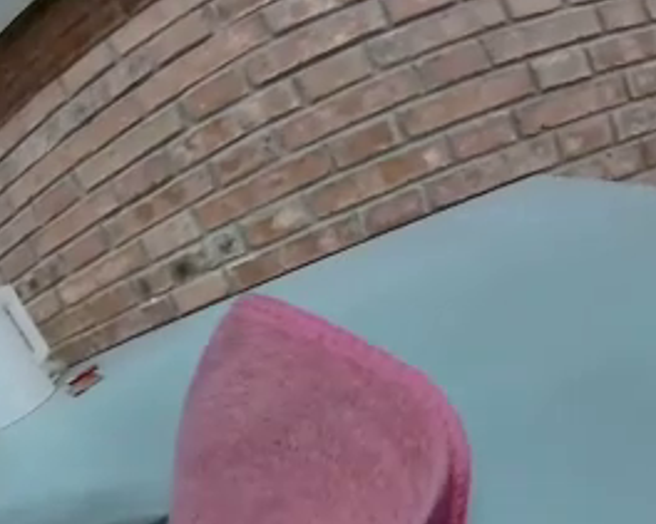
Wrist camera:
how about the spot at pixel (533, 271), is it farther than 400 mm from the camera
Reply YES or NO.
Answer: NO.
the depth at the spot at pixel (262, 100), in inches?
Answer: Approximately 23.0 in.
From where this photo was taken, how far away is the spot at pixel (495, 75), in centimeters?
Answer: Roughly 58.3 cm from the viewpoint.
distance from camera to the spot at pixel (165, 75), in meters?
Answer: Close to 0.571 m.
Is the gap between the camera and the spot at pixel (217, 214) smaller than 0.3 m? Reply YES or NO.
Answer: NO.
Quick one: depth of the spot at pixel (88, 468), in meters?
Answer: About 0.228 m.
